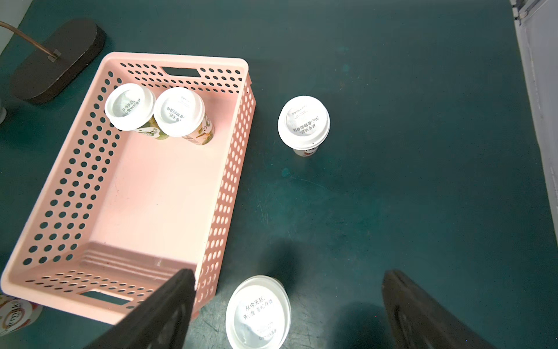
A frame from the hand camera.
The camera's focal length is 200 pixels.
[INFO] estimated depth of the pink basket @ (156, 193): 343 mm
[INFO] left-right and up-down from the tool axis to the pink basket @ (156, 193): 225 mm left / 98 mm down
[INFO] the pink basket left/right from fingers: 225 mm left
